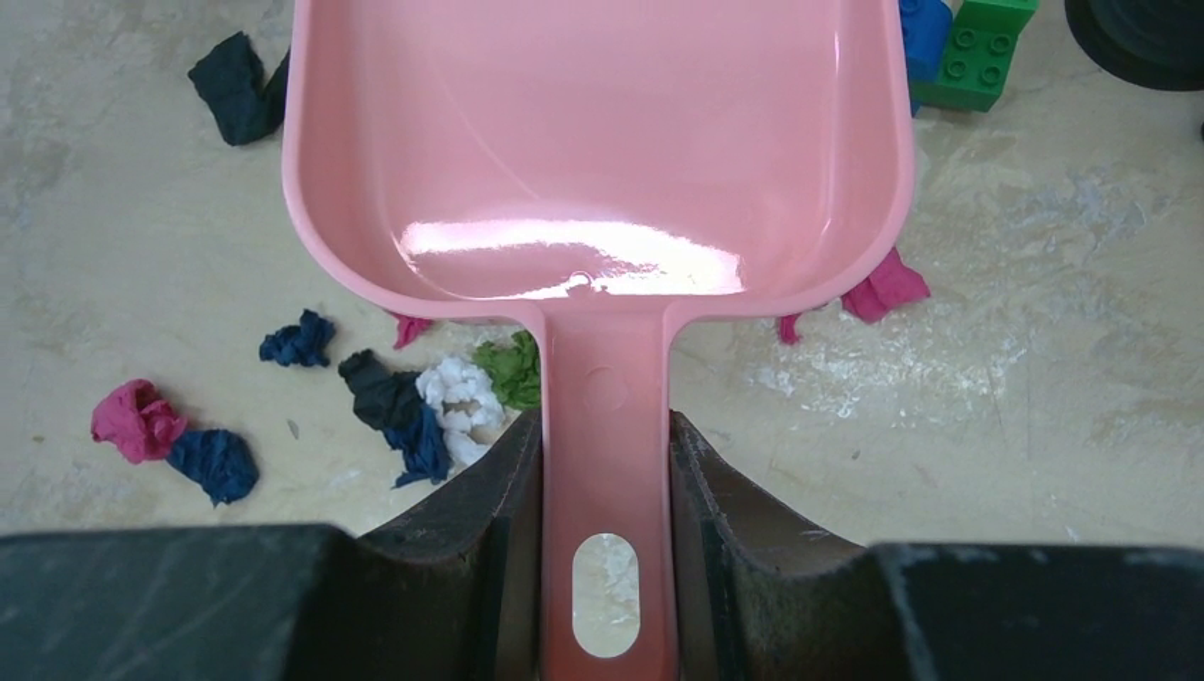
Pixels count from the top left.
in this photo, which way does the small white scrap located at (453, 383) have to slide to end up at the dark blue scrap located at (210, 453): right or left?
Left.
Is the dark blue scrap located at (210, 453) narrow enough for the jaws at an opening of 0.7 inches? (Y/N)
N.
